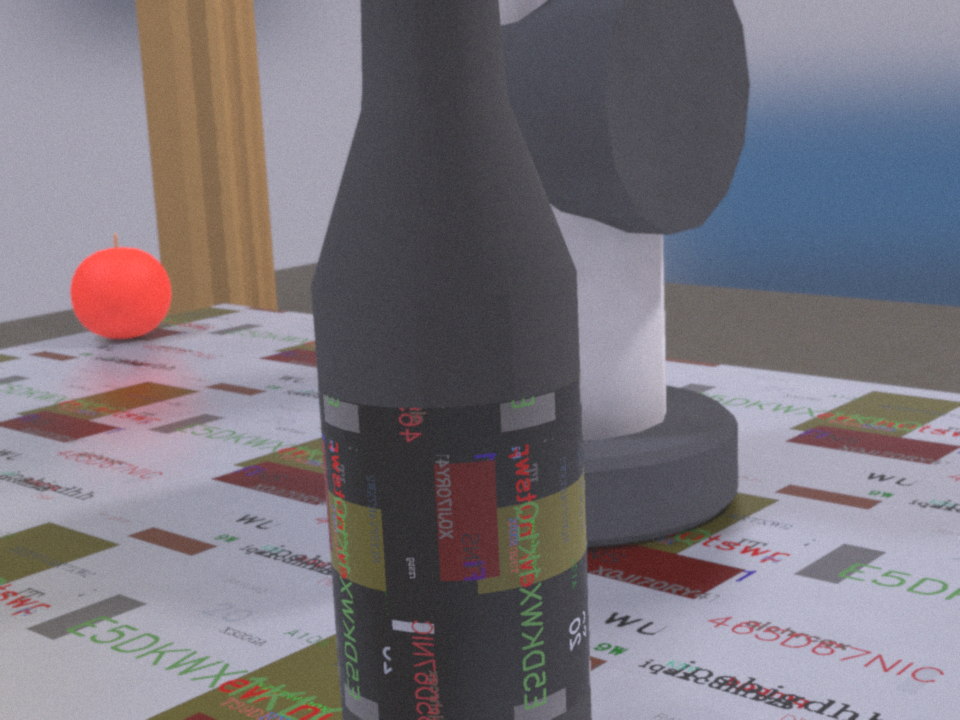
Camera-to-spot at pixel (306, 281) range, in millimetres? -> 6451 millimeters from the camera.
Is the distance from the camera to the spot at pixel (861, 355) greater than the distance to the spot at pixel (799, 296)? Return a boolean. -> False
Please tell me the depth of the spot at pixel (322, 614) as seen from the camera. In millimetres, please. -> Close to 496 millimeters.
How far from the camera would you say the spot at pixel (362, 450) is, in millimetres? -> It's roughly 309 millimeters from the lens.
I'd like to know which is nearer the camera: the spot at pixel (579, 500) or the spot at pixel (600, 633). -> The spot at pixel (579, 500).
